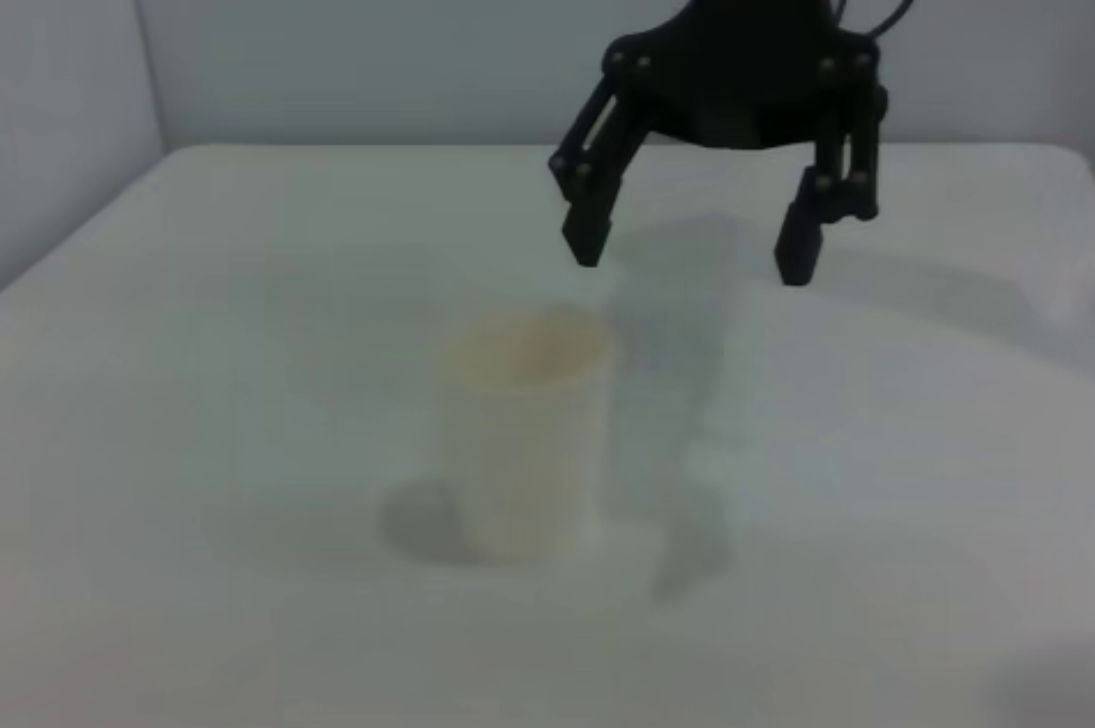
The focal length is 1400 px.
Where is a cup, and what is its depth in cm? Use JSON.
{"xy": [522, 431], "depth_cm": 48.1}
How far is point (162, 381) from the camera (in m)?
0.677
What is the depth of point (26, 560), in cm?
54.9
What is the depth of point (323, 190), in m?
0.895
